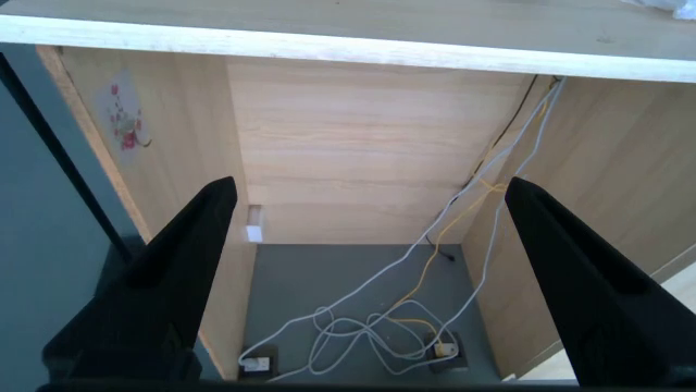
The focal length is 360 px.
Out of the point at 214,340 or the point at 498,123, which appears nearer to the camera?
the point at 214,340

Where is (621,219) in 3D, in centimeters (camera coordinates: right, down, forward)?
(50.1, 2.7, 67.3)

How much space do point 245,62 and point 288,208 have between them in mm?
463

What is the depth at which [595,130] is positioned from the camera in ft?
2.389

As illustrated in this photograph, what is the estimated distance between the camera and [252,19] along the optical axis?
0.817 feet

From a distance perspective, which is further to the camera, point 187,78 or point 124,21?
point 187,78

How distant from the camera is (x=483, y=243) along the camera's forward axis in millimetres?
1144

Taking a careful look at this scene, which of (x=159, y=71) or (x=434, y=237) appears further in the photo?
(x=434, y=237)

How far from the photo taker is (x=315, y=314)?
3.603 ft

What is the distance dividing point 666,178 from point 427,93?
18.50 inches

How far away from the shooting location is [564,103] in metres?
0.804

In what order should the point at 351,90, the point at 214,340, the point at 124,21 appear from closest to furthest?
the point at 124,21
the point at 214,340
the point at 351,90

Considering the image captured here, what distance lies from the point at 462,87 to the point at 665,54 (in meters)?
0.604

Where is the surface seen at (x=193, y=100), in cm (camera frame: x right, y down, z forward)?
(-23.8, -15.9, 56.4)

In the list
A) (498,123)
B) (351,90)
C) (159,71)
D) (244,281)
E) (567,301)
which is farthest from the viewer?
(244,281)

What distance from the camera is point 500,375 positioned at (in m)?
1.048

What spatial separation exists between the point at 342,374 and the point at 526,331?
49.9 cm

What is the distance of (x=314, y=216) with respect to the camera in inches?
45.22

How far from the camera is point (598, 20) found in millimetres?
311

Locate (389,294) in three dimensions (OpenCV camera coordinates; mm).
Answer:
(133, 286, 1161)

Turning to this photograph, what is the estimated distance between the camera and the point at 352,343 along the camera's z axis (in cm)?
105.8

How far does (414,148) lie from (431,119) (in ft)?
0.313

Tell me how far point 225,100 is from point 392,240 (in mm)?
723
